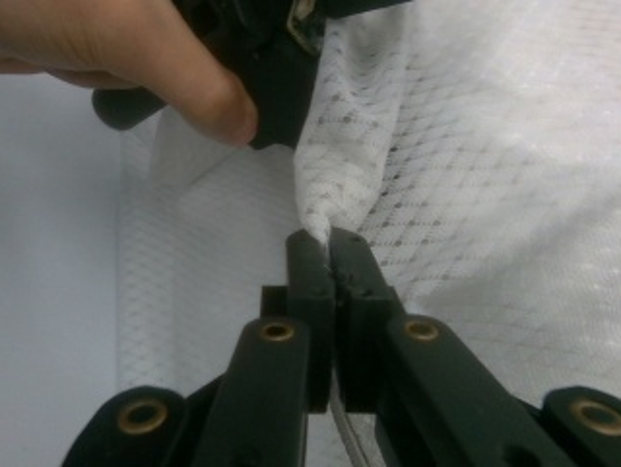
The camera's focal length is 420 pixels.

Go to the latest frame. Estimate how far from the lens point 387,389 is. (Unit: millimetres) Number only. 73
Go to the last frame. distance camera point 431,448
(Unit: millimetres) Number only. 54
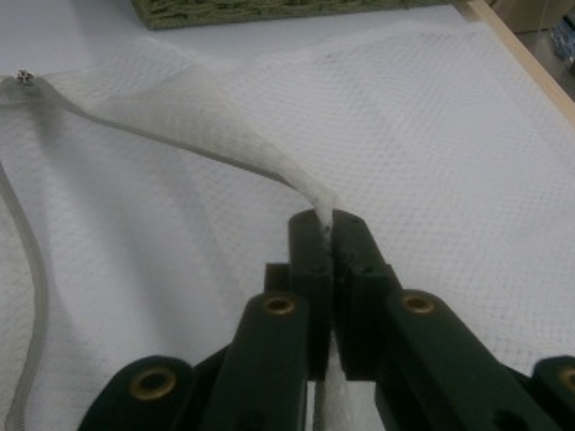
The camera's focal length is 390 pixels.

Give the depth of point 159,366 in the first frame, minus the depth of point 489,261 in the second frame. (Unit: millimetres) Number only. -63
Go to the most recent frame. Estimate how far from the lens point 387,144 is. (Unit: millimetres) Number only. 272
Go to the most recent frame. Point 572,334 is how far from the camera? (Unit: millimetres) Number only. 242
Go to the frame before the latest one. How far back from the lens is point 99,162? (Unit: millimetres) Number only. 222
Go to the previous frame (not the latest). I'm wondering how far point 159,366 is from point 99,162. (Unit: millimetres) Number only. 115
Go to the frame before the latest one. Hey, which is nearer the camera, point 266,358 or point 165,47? point 266,358
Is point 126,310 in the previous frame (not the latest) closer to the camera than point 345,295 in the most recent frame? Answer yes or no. No
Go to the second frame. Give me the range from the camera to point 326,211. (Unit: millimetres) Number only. 112
